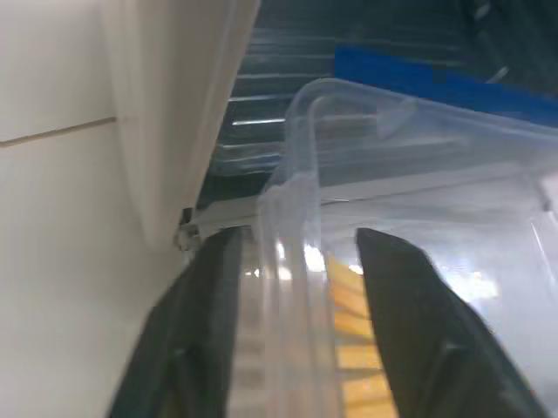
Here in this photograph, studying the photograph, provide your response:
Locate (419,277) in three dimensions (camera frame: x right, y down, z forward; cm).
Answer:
(3.0, 1.4, 7.3)

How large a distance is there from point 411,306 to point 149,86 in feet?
0.24

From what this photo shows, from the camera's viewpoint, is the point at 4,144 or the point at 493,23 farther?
the point at 493,23

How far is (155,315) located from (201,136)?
44 mm

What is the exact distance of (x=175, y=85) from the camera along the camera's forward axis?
0.242ft

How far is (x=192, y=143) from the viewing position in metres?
0.09

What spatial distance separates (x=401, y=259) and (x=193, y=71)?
6.2cm

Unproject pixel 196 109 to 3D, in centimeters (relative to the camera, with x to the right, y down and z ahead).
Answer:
(-1.9, -2.3, 7.8)

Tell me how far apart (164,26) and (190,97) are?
0.052 ft

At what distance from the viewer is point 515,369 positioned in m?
0.06

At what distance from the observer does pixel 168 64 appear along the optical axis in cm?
7.0

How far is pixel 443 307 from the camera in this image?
66 mm

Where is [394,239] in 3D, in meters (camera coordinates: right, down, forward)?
(0.030, 0.008, 0.089)

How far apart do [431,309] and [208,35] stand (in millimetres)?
67

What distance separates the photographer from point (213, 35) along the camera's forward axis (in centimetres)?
6.3

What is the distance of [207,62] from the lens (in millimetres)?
68

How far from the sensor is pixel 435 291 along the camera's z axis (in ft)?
0.23

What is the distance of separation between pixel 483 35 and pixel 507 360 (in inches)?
10.45

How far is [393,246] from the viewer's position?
0.280 feet
